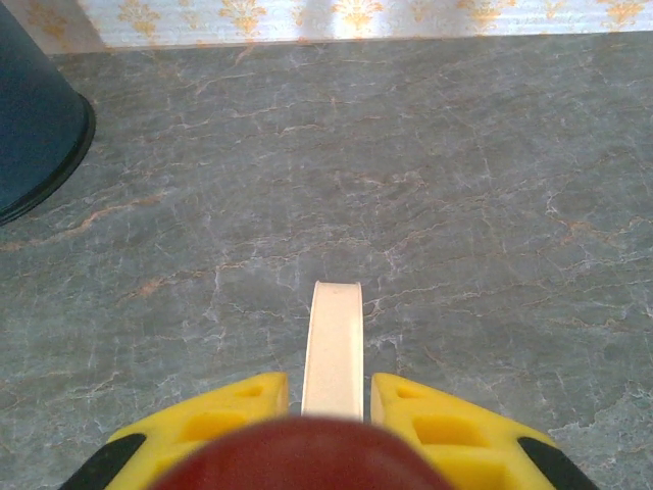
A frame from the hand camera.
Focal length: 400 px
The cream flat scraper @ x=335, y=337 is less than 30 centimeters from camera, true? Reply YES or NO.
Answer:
YES
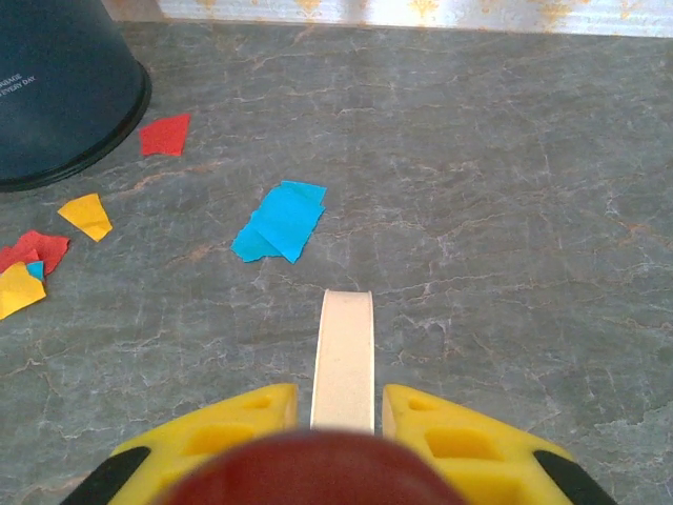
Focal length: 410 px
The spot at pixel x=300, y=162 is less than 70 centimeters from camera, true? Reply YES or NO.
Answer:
YES
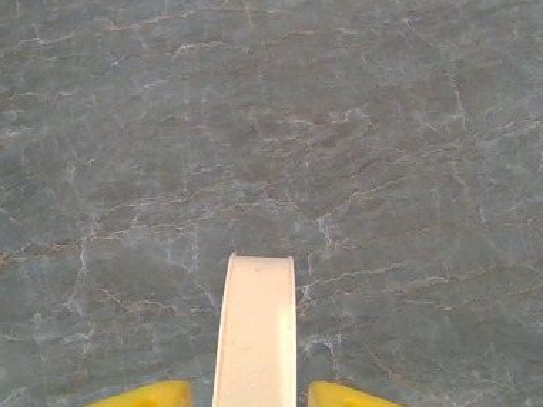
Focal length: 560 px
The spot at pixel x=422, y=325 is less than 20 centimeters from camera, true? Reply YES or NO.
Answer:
NO
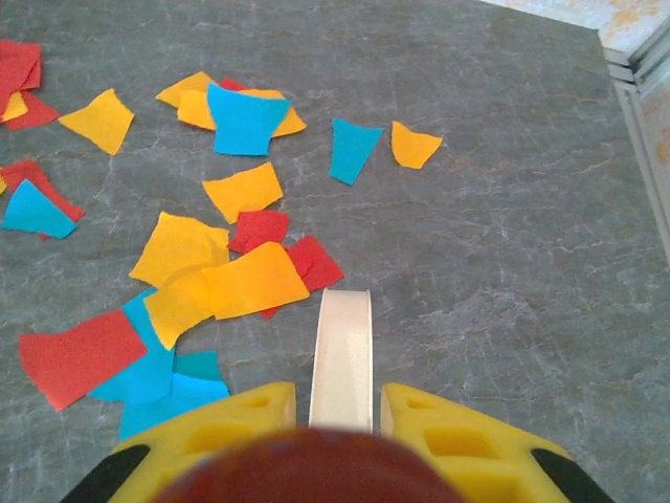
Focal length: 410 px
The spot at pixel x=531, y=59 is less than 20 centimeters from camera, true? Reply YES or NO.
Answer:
NO
